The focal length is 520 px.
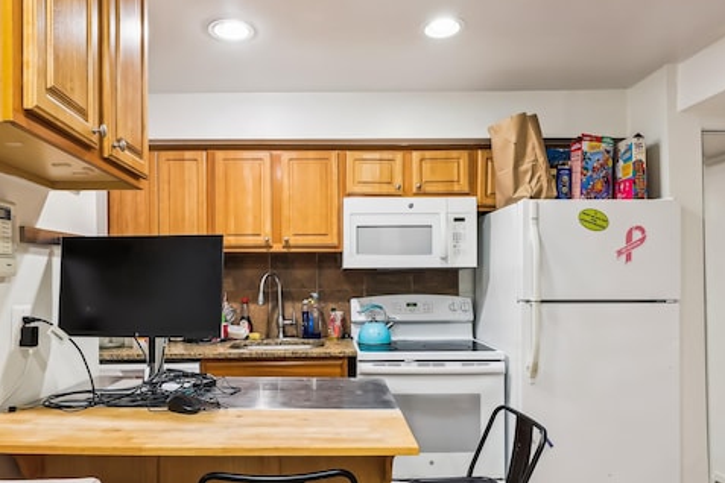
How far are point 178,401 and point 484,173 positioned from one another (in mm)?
2357

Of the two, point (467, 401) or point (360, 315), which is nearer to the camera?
point (467, 401)

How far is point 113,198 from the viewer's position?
308 cm

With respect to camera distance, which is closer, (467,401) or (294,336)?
(467,401)

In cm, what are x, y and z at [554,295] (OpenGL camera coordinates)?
(92, -27, -259)

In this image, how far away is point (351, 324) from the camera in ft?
11.1

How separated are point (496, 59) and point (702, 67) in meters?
0.97

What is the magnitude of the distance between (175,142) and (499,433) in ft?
8.01

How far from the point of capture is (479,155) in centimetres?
324

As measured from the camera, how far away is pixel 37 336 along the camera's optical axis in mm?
1517

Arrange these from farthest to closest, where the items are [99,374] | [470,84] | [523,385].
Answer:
[470,84], [523,385], [99,374]

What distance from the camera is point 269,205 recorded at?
3.15 meters

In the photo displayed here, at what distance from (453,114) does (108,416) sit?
2.50 m

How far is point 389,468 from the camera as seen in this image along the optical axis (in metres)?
1.37

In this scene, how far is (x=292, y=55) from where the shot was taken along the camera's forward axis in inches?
103

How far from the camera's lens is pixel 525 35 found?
2491 millimetres

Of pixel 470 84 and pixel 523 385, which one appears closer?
pixel 523 385

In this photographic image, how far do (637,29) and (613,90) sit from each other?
2.55ft

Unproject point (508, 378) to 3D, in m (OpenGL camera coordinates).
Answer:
(0.74, -0.71, -2.69)

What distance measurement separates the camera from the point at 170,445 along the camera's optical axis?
1.14 metres

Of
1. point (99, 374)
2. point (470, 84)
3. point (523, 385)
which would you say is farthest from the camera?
point (470, 84)

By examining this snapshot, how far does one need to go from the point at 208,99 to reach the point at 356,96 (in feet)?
2.88

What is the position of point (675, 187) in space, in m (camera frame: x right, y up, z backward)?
(1.59, 0.27, -2.80)
